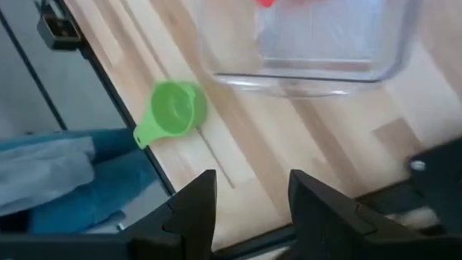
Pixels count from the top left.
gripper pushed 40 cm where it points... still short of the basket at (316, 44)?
no
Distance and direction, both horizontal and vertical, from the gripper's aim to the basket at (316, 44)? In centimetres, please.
7.9 cm right and 4.8 cm up
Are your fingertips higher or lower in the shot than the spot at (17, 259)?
higher
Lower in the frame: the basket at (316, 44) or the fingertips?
the fingertips
